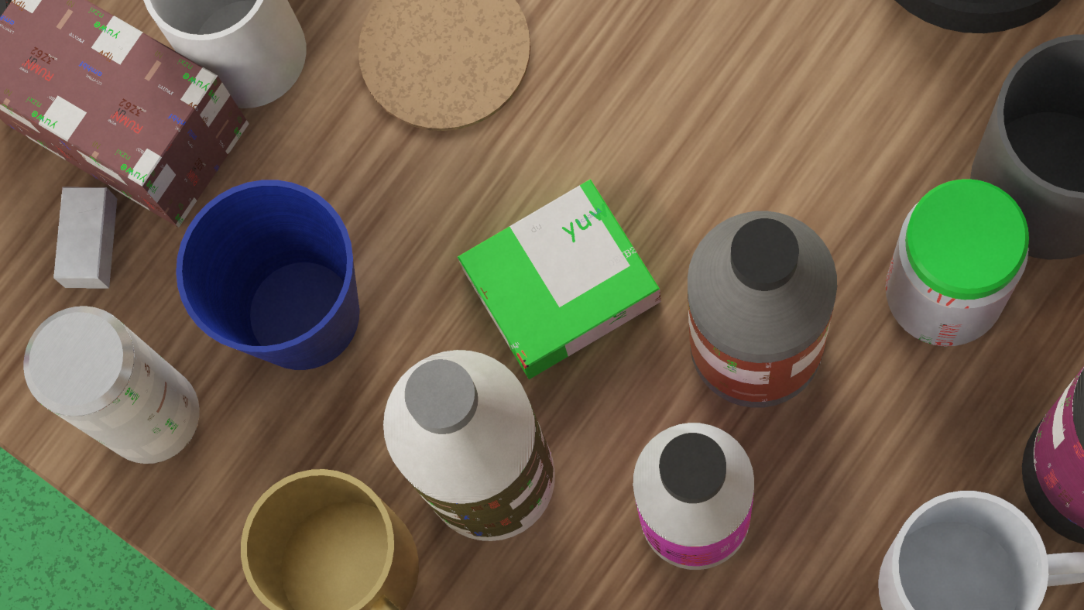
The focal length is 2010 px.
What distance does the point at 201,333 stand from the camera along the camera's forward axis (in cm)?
108.2

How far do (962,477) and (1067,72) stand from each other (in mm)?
212

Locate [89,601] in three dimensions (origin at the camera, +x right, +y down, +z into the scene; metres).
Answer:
(-0.426, 0.279, 1.897)

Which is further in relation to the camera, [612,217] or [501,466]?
[612,217]

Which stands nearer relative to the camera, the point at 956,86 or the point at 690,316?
the point at 690,316

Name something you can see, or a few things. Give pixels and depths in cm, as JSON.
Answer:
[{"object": "can", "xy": [111, 385], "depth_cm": 93.9}, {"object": "cup", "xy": [271, 274], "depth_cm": 108.3}]

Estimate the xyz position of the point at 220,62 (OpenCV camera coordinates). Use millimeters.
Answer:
(-167, -126, 1048)

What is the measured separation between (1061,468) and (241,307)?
0.428m

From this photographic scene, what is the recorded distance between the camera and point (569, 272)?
1046mm

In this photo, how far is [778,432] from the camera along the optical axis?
104.3 cm

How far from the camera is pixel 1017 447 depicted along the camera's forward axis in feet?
3.383

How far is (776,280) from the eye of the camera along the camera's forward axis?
2.908ft

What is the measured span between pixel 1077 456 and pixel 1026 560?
0.100 meters

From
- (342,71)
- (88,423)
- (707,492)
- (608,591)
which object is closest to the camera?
(707,492)

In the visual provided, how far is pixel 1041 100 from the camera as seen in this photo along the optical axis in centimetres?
105.2

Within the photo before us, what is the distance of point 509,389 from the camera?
0.902 metres

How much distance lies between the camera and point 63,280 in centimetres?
108.0

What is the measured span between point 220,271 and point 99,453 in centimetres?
12.4
